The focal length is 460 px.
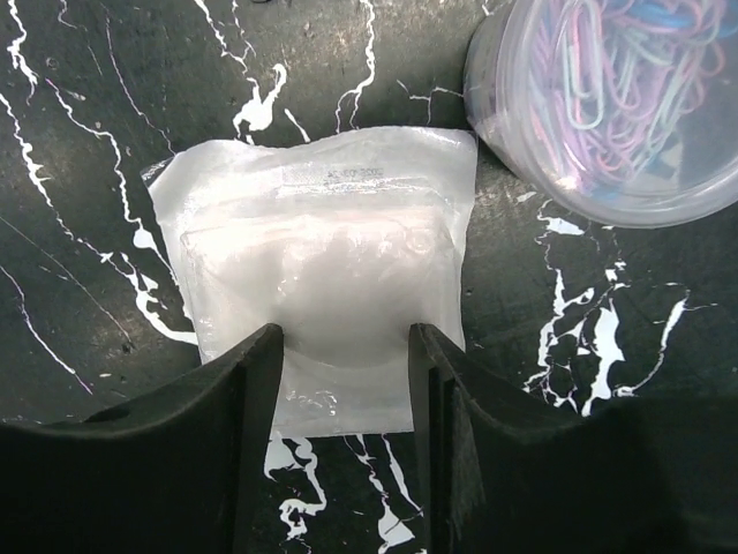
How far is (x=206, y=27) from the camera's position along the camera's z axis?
0.13 m

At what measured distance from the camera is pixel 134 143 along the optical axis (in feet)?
0.45

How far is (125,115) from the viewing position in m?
0.14

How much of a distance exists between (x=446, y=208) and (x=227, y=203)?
2.61 inches

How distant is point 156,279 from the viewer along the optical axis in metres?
0.15

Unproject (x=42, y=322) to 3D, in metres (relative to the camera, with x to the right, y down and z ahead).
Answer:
(-0.117, 0.015, 0.160)

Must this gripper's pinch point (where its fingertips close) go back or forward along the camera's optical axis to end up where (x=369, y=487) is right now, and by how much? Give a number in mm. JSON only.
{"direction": "forward", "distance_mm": 37}

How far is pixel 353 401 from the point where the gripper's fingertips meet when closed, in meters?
0.03

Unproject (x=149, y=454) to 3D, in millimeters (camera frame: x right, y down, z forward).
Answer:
(-26, 21, 54)

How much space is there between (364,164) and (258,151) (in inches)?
1.28

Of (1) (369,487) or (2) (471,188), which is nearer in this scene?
(2) (471,188)

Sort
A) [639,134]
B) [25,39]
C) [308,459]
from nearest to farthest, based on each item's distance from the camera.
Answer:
[639,134], [25,39], [308,459]

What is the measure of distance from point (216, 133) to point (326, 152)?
0.113 feet

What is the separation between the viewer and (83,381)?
0.552 ft

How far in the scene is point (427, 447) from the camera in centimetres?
10.9

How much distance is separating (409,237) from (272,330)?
4.9cm

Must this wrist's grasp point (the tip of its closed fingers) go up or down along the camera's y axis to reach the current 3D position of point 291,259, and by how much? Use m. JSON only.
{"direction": "up", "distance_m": 0.023}

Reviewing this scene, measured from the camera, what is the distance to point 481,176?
141 millimetres

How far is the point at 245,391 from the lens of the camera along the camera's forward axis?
97 millimetres

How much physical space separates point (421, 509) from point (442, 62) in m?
0.17

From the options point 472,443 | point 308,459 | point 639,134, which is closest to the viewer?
point 472,443

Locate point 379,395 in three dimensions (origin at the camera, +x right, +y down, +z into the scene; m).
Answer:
(0.004, 0.041, 0.162)

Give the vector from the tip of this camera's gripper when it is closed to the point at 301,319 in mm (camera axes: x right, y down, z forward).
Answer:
(-14, -5, -3)

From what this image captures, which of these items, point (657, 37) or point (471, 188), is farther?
point (471, 188)

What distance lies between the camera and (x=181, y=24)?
4.96 inches

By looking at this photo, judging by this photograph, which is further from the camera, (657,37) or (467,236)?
(467,236)
